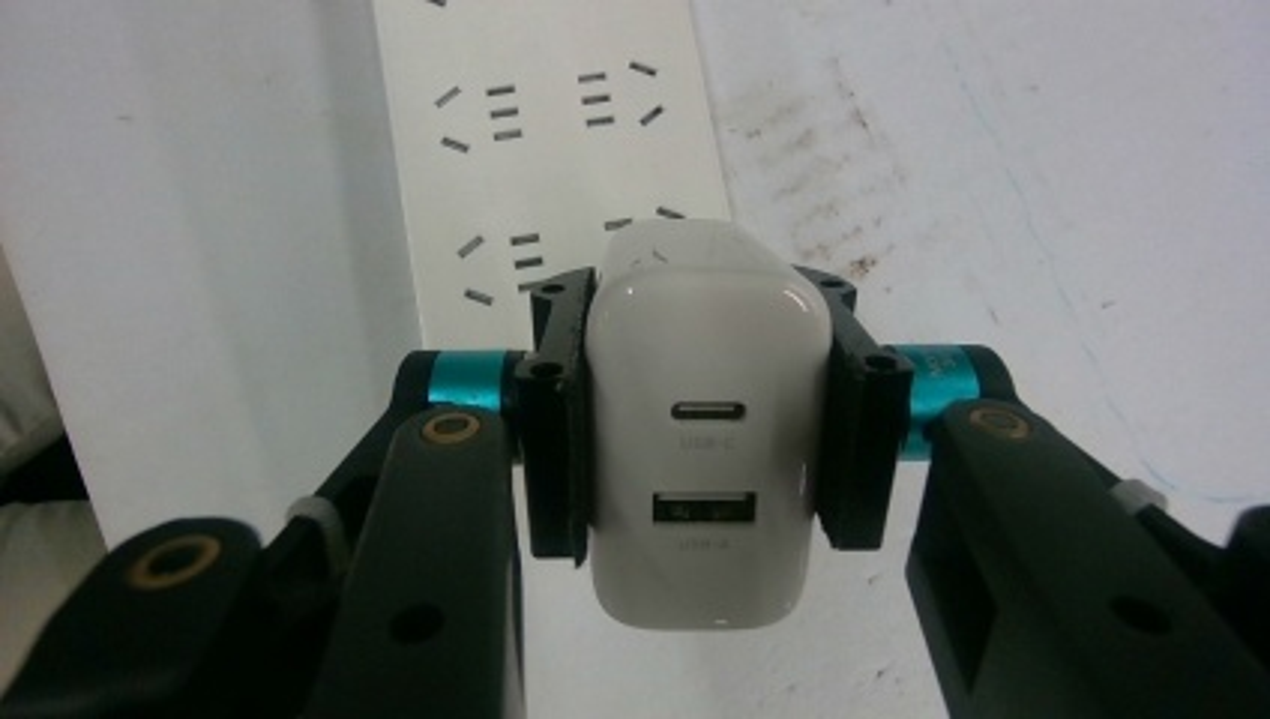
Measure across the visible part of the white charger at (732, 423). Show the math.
Real size ≈ 3.2 cm
Endpoints: (594, 423), (819, 423)
Apparent size = 819 - 594 = 225 px
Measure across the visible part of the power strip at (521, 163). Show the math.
Real size ≈ 8.4 cm
Endpoints: (403, 181), (711, 136)
Apparent size = √((711 - 403)² + (181 - 136)²) = 311 px
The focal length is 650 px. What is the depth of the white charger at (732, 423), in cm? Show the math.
Distance = focal length · real size / apparent size = 650 · 3.2 / 225 = 9.2 cm
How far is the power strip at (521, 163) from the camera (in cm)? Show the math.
Distance = focal length · real size / apparent size = 650 · 8.4 / 311 = 17.6 cm
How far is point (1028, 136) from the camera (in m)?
0.22
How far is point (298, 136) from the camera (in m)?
0.20
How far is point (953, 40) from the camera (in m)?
0.22
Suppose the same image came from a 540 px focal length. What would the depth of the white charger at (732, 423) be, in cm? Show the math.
Distance = focal length · real size / apparent size = 540 · 3.2 / 225 = 7.7 cm
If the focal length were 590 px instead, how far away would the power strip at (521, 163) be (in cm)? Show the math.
Distance = focal length · real size / apparent size = 590 · 8.4 / 311 = 15.9 cm
